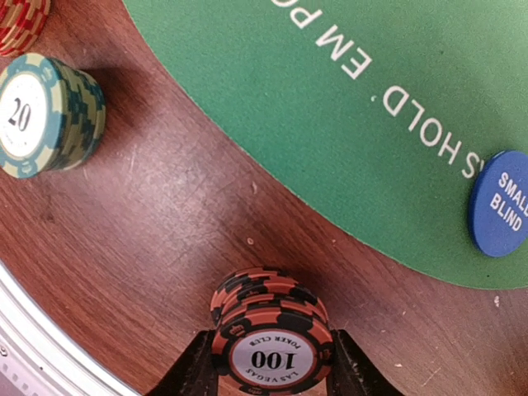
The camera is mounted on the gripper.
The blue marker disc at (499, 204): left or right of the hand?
right
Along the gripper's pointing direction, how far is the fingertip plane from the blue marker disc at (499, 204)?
about 1.9 cm
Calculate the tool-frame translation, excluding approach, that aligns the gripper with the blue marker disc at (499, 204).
right 9.6 cm, up 4.8 cm
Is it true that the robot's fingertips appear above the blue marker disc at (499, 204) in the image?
no
